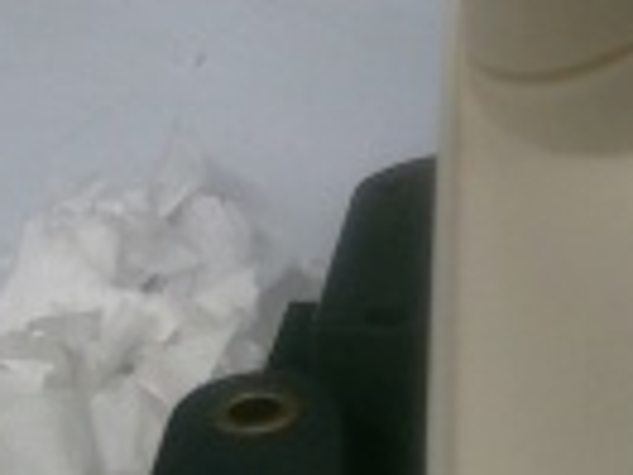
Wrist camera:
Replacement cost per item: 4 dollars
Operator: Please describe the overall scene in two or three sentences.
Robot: A heap of crumpled white material lies on a pale, bluish-white surface. Dark parts, one of which has a brass-coloured ring around a hole, stand in front of it, and a smooth beige object fills the right side of the view. The image is somewhat blurry.
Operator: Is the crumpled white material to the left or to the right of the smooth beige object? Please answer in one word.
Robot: Left
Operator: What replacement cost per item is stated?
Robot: The stated replacement cost is 4 dollars per item.
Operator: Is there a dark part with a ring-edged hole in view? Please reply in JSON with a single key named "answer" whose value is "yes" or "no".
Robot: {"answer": "yes"}
Operator: What's the spatial distance between the point at <112, 343> and the point at <606, 439>? Reply in plain English.
Robot: About 12.6 centimeters, straight-line.
